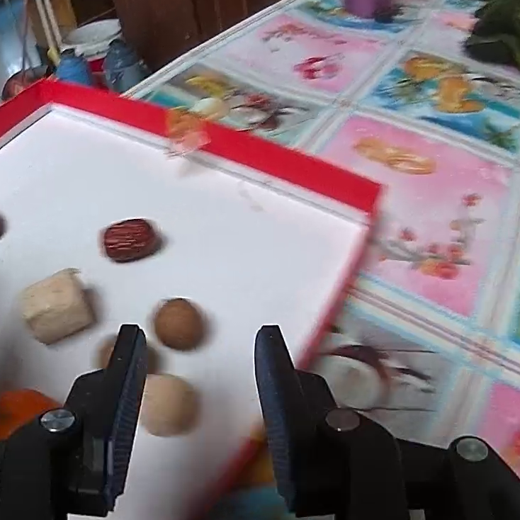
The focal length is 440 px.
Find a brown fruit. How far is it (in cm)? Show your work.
Location: (179, 323)
Opposite edges: (153, 315), (207, 333)
Size in the image = √((207 − 153)² + (333 − 315)²) = 57 px
Actual size ≈ 2.3 cm
Distance from the camera = focal length × actual size ÷ size in the image = 440 × 2.3 ÷ 57 = 17.8 cm
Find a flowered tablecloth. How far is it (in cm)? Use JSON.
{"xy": [452, 185], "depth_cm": 23.0}
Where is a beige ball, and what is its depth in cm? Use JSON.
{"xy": [166, 404], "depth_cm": 14.8}
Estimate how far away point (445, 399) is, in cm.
14.7
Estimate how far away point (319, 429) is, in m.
0.077
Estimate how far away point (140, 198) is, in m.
0.245
